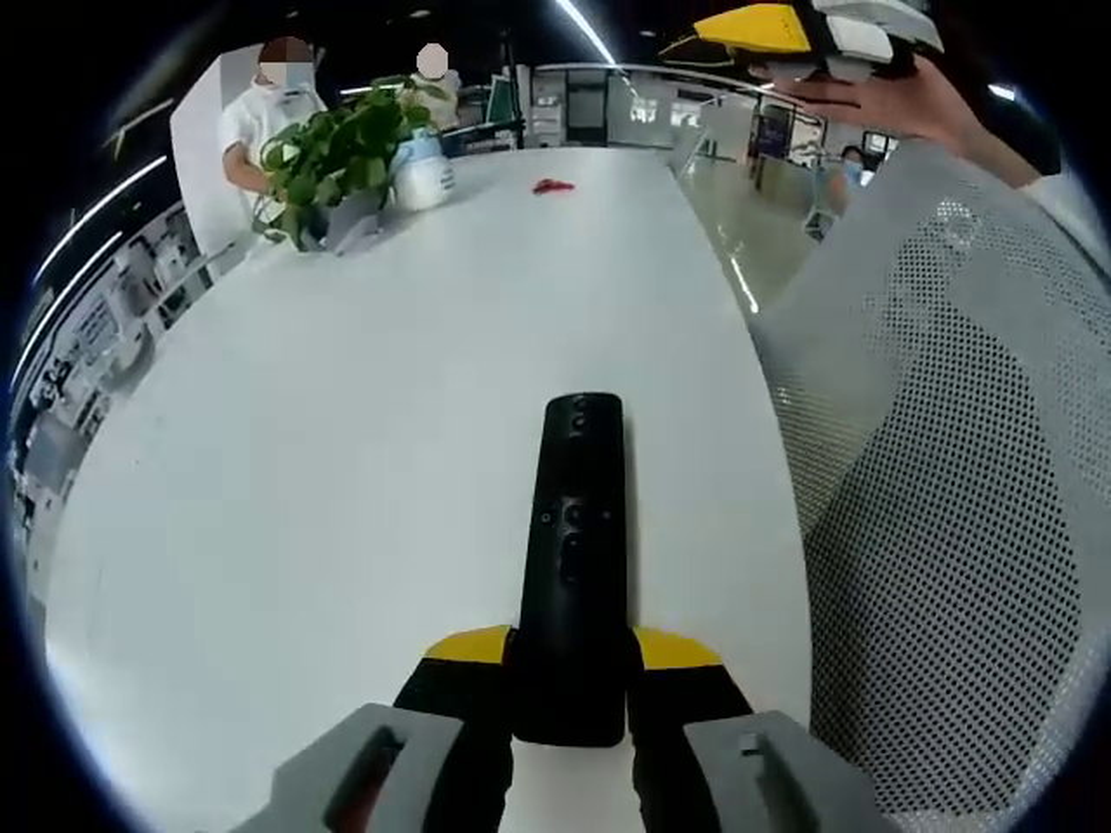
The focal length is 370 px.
Operator: width of the long black remote control (inches)?
Robot: 1.3 in
